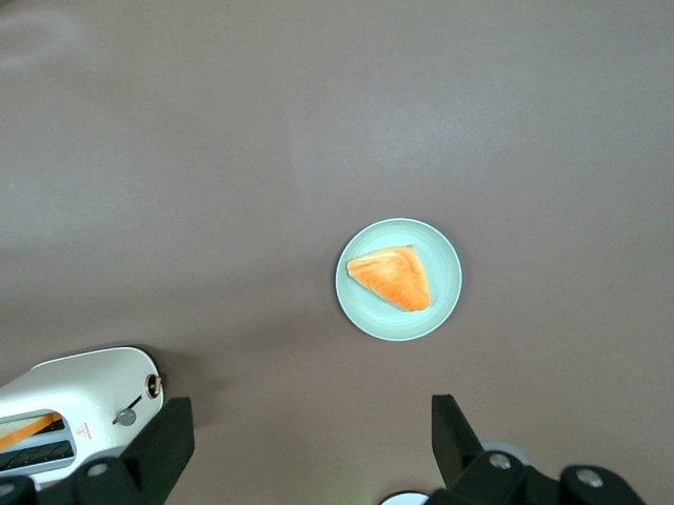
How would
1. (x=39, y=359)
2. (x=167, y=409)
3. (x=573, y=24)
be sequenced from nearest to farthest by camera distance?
(x=167, y=409) < (x=573, y=24) < (x=39, y=359)

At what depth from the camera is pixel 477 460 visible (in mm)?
98

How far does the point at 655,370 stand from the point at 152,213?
89.0 centimetres

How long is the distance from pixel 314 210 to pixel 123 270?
0.33m

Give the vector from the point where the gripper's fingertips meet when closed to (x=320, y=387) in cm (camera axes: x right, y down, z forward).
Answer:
(-2.7, 17.8, 54.1)

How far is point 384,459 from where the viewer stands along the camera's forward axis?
71.3cm

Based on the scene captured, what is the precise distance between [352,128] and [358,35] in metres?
0.14

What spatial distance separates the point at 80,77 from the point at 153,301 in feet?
1.23

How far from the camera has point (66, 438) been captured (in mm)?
542

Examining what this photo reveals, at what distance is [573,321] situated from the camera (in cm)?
67.9

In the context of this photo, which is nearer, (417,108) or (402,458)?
(417,108)

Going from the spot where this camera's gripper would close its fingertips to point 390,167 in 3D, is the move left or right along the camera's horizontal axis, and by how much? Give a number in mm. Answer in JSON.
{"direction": "right", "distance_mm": 87}

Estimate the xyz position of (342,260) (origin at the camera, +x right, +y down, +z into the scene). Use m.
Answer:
(0.002, 0.011, 0.657)

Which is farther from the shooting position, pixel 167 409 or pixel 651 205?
pixel 651 205

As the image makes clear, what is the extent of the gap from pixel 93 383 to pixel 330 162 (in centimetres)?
46.7

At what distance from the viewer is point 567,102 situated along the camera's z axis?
24.91 inches

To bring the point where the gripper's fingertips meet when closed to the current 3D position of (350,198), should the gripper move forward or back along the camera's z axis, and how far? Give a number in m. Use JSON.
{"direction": "forward", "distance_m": 0.499}

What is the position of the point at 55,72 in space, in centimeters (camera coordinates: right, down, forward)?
(-45.0, -28.6, 63.1)

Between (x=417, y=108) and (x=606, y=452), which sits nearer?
(x=417, y=108)

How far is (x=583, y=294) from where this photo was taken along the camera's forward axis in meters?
0.67

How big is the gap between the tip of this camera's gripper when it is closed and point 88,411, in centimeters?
52.1

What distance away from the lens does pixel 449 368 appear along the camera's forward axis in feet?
2.27

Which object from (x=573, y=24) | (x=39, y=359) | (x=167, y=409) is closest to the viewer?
(x=167, y=409)

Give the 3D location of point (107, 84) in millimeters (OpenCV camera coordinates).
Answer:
(-369, -267, 633)

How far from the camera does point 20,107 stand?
25.14 inches

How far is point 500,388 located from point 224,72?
69.3 centimetres

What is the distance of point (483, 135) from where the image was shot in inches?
25.19
